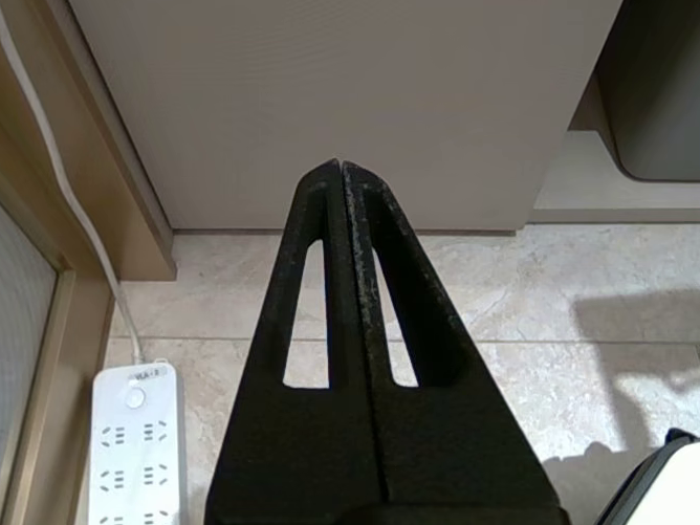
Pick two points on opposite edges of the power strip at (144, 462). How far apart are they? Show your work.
Real size: about 9.6 cm
Edges: (90, 461), (184, 463)
Size in the image = sqrt((184 - 90)^2 + (463 - 461)^2) = 94 px
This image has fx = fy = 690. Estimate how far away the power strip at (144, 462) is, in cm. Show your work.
Distance from the camera = focal length * real size / size in the image = 690 * 9.6 / 94 = 70.5 cm
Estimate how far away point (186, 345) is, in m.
0.771
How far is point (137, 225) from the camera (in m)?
0.716
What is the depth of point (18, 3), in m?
0.458
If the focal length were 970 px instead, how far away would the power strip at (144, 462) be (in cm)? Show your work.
Distance from the camera = focal length * real size / size in the image = 970 * 9.6 / 94 = 99.1 cm
